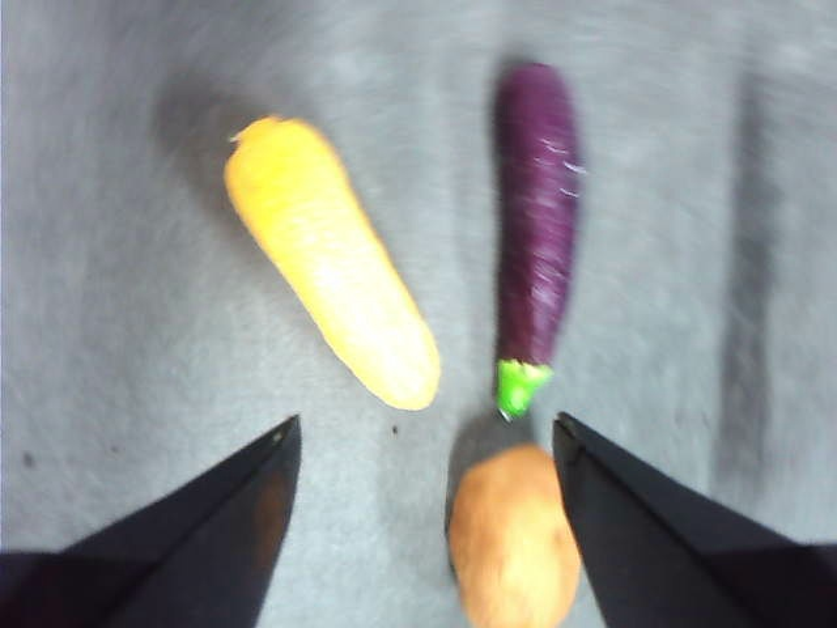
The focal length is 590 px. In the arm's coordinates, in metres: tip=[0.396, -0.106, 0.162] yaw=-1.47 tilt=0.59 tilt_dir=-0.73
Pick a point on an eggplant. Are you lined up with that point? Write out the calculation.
Eggplant: at (542, 170)
Going straight down, the gripper lands at: (282, 383)
Error right in the picture ≈ 0.114 m
Error up in the picture ≈ 0.099 m
Picture right, in the arm's axes = (cos(yaw), sin(yaw)) = (cos(-1.47), sin(-1.47)) = (0.101, -0.995)
Picture up, in the arm's axes = (-sin(yaw), cos(yaw)) = (0.995, 0.101)
Move = error right · picture right + error up · picture up = 0.114 · (0.101, -0.995) + 0.099 · (0.995, 0.101) = (0.110, -0.103) m
Target = tip + move = (0.396, -0.106) + (0.110, -0.103) = (0.506, -0.209) m
Distance to move = √(0.110² + (-0.103)²) = 0.151 m
Lined up (within 0.02 m)? 0.151 ≥ 0.02, so no
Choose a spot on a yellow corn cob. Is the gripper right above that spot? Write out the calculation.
Yellow corn cob: at (289, 189)
Going straight down, the gripper lands at: (282, 383)
Error right in the picture ≈ -0.006 m
Error up in the picture ≈ 0.078 m
Picture right, in the arm's axes = (cos(yaw), sin(yaw)) = (cos(-1.47), sin(-1.47)) = (0.101, -0.995)
Picture up, in the arm's axes = (-sin(yaw), cos(yaw)) = (0.995, 0.101)
Move = error right · picture right + error up · picture up = -0.006 · (0.101, -0.995) + 0.078 · (0.995, 0.101) = (0.077, 0.014) m
Target = tip + move = (0.396, -0.106) + (0.077, 0.014) = (0.473, -0.092) m
Distance to move = √(0.077² + 0.014²) = 0.078 m
Lined up (within 0.02 m)? 0.078 ≥ 0.02, so no
